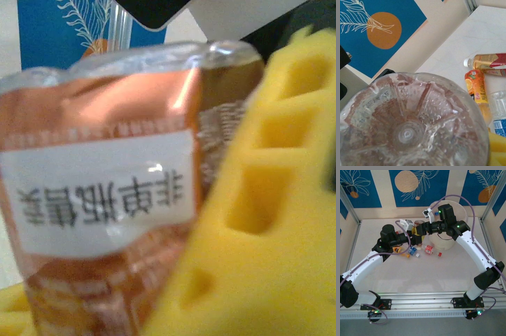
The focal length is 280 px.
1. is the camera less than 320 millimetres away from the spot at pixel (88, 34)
No.
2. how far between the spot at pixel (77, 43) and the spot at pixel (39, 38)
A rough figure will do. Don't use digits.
One hundred two millimetres.
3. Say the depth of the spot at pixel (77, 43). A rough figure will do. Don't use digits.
Six hundred thirty-three millimetres.
